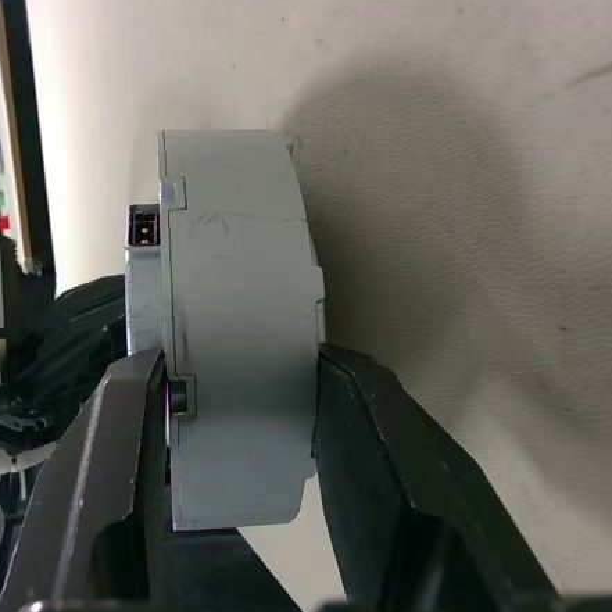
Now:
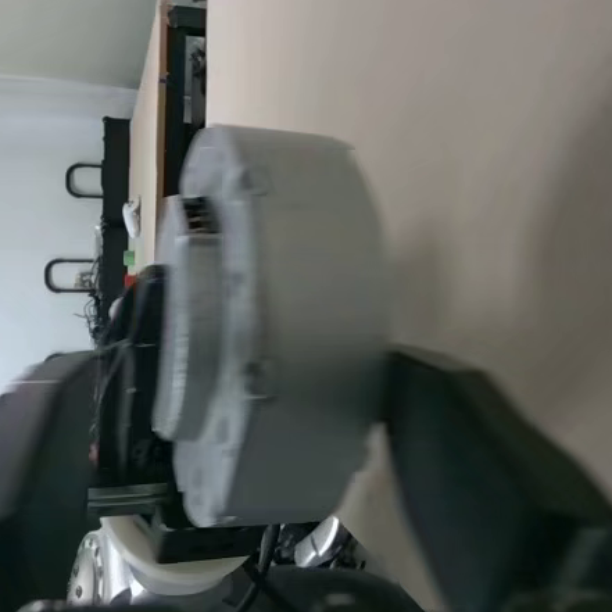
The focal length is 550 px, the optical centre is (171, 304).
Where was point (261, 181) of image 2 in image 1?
moved
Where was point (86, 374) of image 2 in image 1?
on the gripper
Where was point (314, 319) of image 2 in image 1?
moved
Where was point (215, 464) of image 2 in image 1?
moved
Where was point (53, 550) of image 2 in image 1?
on the gripper
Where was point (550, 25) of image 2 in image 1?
out of view
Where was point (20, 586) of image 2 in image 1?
on the gripper
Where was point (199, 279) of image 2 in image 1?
moved
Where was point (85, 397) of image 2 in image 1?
on the gripper
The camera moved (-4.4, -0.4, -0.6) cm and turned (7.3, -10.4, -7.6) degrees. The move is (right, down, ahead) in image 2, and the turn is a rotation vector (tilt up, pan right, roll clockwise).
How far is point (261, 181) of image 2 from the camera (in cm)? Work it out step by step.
In image 1: it moved, so can't triangulate
Estimated depth ~ 9.6 cm
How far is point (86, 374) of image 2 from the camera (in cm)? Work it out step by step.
In image 1: it moves with the camera, so can't triangulate
Estimated depth ~ 8.9 cm
